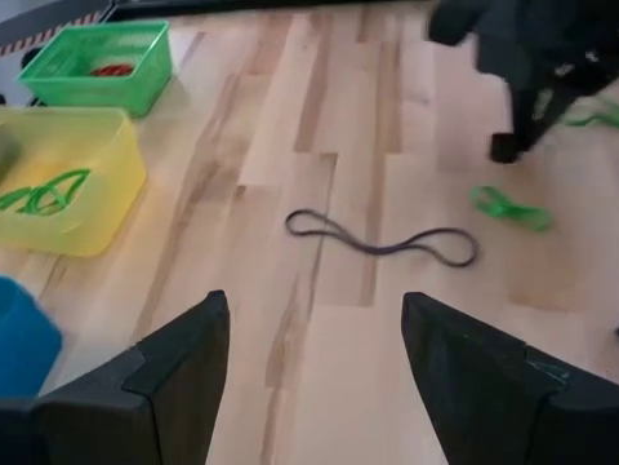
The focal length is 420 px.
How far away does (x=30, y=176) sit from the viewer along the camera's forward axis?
0.421m

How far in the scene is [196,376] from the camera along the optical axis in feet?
0.248

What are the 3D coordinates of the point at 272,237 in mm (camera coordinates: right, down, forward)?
(-31, 4, 343)

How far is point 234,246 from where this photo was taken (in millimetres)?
342

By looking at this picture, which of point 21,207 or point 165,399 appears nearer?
point 165,399

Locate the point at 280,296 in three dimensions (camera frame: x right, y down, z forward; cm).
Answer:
(-2.2, 4.8, 31.1)

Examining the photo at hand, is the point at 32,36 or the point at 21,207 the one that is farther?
the point at 32,36

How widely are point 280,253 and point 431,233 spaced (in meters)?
0.118

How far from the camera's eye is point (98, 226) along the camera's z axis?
336 mm

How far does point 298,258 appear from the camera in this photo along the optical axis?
0.328 m

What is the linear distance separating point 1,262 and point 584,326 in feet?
1.519

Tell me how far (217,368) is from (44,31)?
3.265m

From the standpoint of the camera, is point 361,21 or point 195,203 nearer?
point 195,203

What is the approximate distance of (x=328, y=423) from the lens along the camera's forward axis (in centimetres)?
25.6

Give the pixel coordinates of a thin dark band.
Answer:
(379, 249)

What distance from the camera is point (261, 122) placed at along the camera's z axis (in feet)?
1.420

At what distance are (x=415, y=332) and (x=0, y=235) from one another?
0.383 meters

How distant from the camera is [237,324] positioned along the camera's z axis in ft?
0.985
